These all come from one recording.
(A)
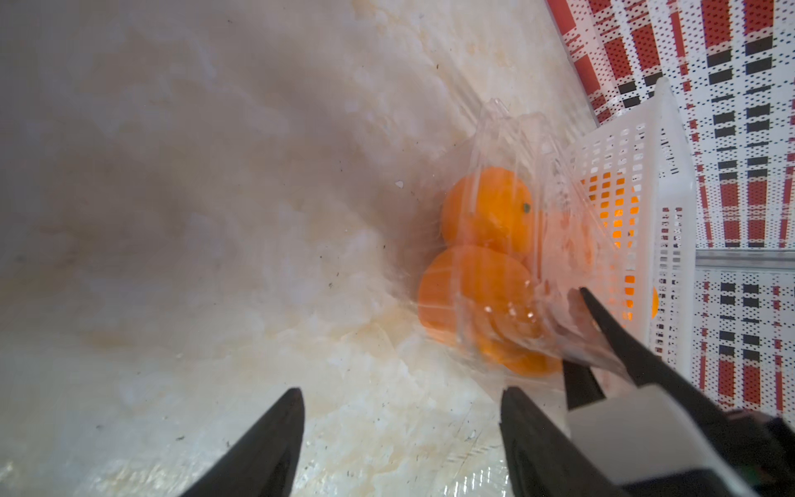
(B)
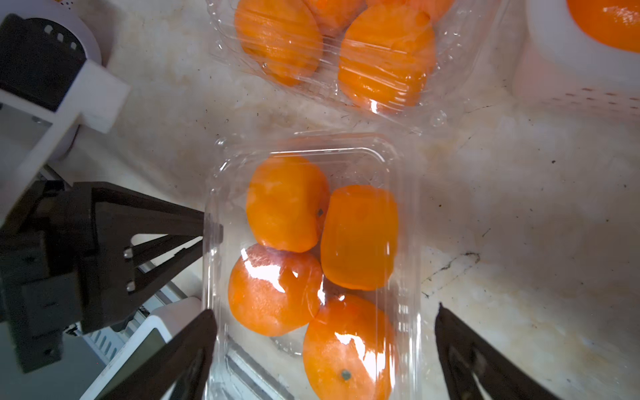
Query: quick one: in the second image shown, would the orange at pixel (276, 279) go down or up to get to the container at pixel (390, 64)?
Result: up
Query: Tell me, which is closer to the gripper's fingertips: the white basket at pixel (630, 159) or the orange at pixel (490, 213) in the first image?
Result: the orange
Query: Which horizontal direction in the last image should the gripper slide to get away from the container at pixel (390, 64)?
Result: left
